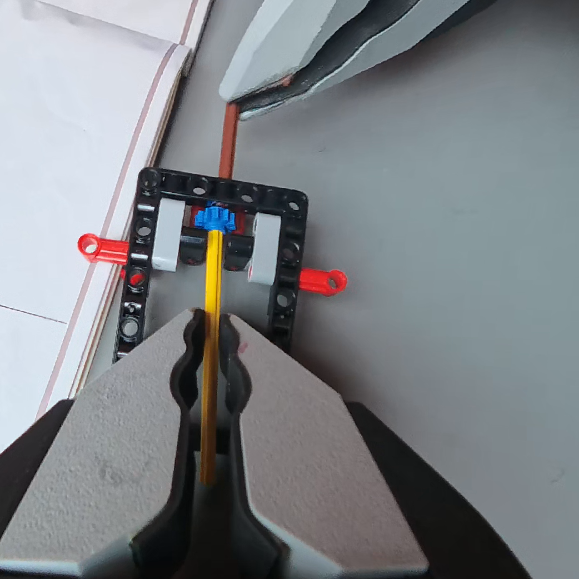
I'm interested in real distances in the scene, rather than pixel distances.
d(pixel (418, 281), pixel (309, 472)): 126 millimeters
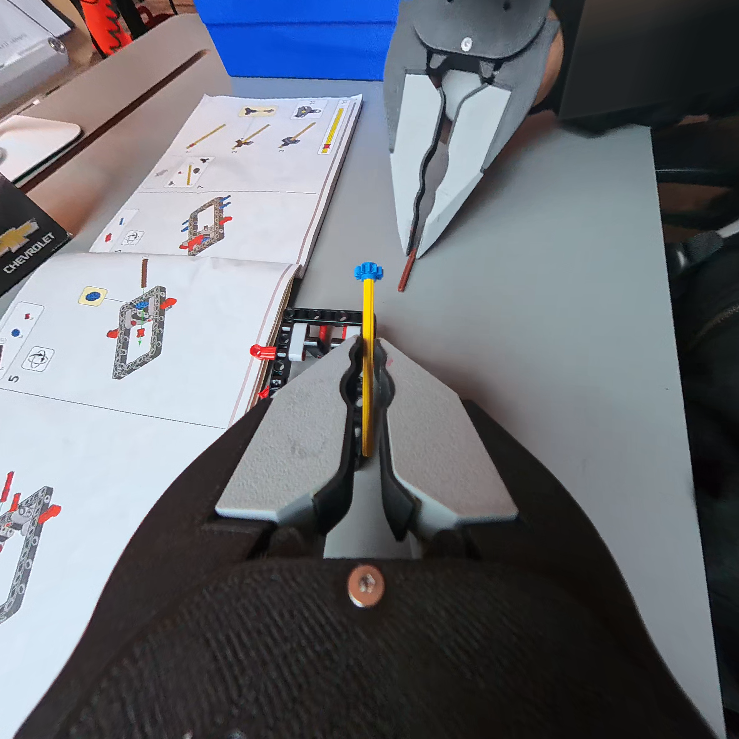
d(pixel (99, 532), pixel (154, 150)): 386 millimeters
